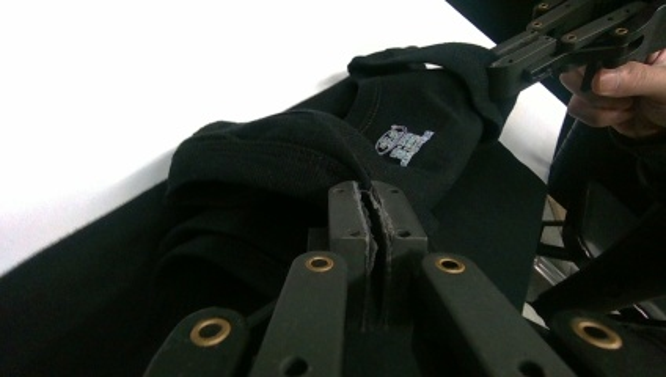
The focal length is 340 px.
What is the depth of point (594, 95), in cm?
24.6
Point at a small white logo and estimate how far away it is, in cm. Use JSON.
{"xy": [404, 145], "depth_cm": 18.1}
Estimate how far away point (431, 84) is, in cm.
20.5
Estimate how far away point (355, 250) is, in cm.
8.0
